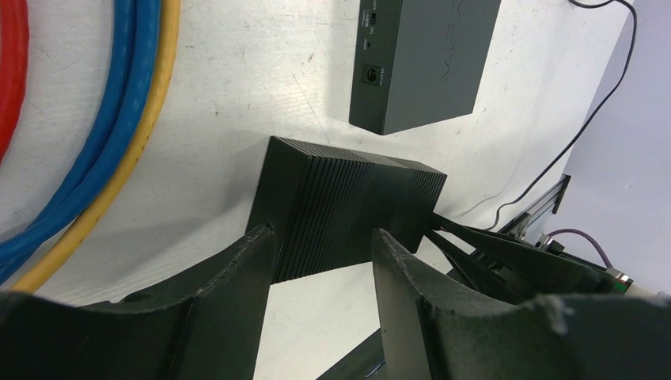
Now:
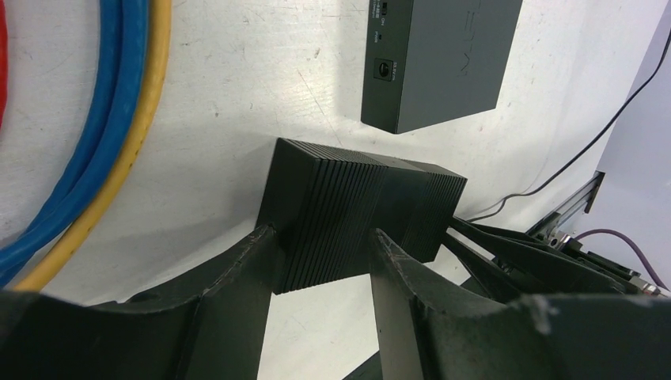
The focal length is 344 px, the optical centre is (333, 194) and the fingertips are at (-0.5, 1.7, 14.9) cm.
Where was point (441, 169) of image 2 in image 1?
[423, 166]
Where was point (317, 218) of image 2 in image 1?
[309, 212]
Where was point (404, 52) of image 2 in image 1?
[391, 59]
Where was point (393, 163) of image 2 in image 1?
[379, 160]
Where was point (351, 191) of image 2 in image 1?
[340, 187]
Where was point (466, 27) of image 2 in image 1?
[447, 38]
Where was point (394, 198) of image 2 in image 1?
[379, 193]
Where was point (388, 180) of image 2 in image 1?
[374, 177]
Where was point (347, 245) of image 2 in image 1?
[336, 238]
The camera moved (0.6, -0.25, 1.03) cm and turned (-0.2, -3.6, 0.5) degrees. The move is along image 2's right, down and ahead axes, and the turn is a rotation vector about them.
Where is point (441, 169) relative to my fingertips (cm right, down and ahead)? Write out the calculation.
Same point in image 1: (423, 166)
Lens distortion: small
With the camera's turn undone = (423, 166) rotated by (0.2, 3.6, -0.5) degrees = (446, 163)
Parallax in y = 163 − 169 = -6 px, too small to triangulate
Estimated depth ≈ 23.5 cm
Right of the camera = (x − centre x) × depth ÷ focal length = (441 − 333) × 23.5 ÷ 344 = 7.4 cm
Down from the camera = (y − centre y) × depth ÷ focal length = (169 − 194) × 23.5 ÷ 344 = -1.7 cm
Offset = (right, down, depth) − fingertips = (7.4, -1.7, 23.5) − (-0.5, 1.7, 14.9) = (7.9, -3.4, 8.6) cm
Between the fingers? no
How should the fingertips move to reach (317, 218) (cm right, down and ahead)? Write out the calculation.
Same point in image 1: (309, 212)
Lens distortion: small
With the camera's turn undone = (309, 212) rotated by (0.2, 3.6, -0.5) degrees = (331, 211)
Parallax in x = 331 − 317 = 14 px
Pixels from centre = 331 − 333 = -2 px
Depth = (focal length × move right − pixels from centre × move ahead) ÷ parallax = (344 × 0.6 − (-2) × 1.03) ÷ 14 = (206.4 − (-2.06)) ÷ 14 = 208.46 ÷ 14 = 14.9 cm
Right of the camera = (x − centre x) × depth ÷ focal length = (317 − 333) × 14.9 ÷ 344 = -0.7 cm
Down from the camera = (y − centre y) × depth ÷ focal length = (218 − 194) × 14.9 ÷ 344 = 1.0 cm
Offset = (right, down, depth) − fingertips = (-0.7, 1.0, 14.9) − (-0.5, 1.7, 14.9) = (-0.2, -0.7, 0.0) cm
Between the fingers? yes
